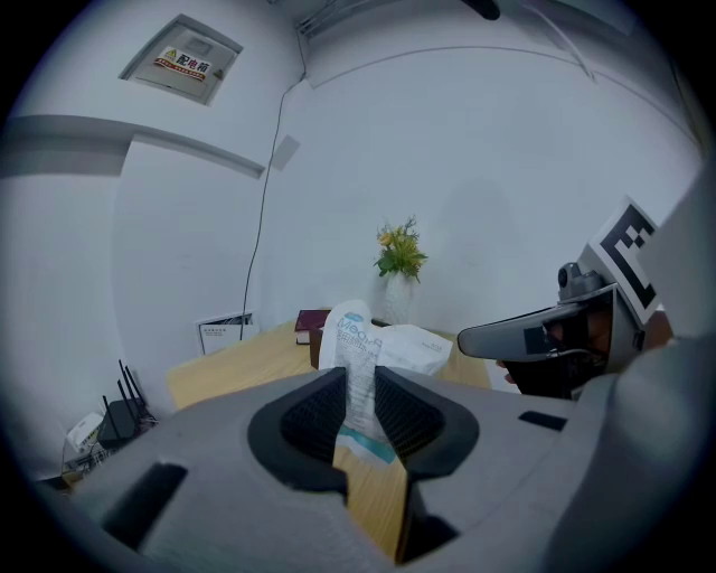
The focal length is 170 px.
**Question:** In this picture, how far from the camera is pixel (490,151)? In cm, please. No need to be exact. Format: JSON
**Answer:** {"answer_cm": 39}

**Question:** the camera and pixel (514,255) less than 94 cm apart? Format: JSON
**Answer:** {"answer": true}

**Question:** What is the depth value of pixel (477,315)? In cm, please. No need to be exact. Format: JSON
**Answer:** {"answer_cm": 48}

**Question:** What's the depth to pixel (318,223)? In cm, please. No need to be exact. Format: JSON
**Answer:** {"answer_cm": 72}

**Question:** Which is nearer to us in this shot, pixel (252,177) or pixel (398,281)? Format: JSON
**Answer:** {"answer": "pixel (398,281)"}

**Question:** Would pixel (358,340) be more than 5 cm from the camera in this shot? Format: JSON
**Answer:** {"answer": true}

